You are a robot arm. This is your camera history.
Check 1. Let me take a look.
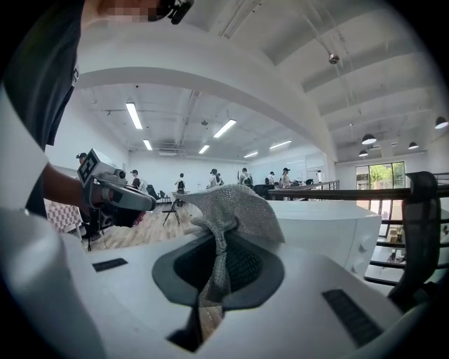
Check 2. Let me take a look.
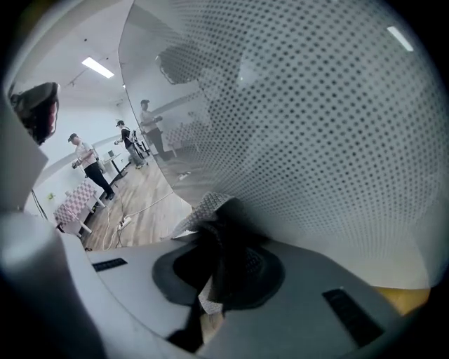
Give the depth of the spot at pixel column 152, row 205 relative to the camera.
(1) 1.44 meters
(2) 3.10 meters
(1) 1.44 meters

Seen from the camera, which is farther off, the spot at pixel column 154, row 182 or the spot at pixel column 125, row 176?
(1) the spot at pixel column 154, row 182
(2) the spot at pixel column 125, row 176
(2) the spot at pixel column 125, row 176

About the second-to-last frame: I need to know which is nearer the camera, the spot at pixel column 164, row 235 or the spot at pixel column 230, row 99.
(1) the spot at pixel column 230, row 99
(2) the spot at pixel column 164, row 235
(1) the spot at pixel column 230, row 99

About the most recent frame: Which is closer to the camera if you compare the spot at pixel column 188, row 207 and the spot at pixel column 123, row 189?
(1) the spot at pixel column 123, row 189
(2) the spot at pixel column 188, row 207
(2) the spot at pixel column 188, row 207

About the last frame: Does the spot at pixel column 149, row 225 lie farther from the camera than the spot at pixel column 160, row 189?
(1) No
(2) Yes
(1) No

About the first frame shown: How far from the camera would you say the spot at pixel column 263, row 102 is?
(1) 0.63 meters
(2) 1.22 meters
(2) 1.22 meters

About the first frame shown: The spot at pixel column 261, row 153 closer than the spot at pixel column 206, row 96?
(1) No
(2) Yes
(1) No

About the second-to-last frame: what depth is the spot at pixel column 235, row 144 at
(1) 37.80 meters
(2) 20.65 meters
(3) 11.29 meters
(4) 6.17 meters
(4) 6.17 meters

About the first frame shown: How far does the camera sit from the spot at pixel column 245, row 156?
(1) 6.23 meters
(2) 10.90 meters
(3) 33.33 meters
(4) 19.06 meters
(1) 6.23 meters

